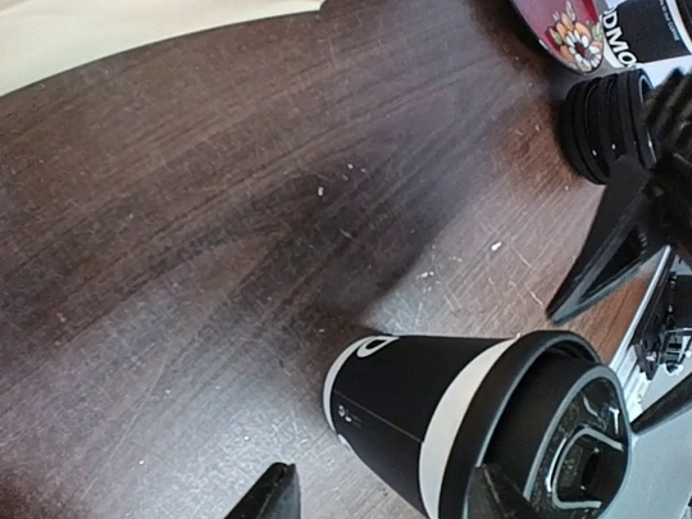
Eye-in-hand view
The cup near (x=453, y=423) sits 4.5 inches from the camera.
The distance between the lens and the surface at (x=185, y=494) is 6.7 inches.
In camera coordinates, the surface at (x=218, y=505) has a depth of 7.0 inches.
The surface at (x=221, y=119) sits 7.3 inches from the camera.
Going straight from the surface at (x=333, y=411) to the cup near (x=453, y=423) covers 3.4 inches.
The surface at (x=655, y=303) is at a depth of 14.7 inches.
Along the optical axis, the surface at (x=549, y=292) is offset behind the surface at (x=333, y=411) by 4.1 inches.
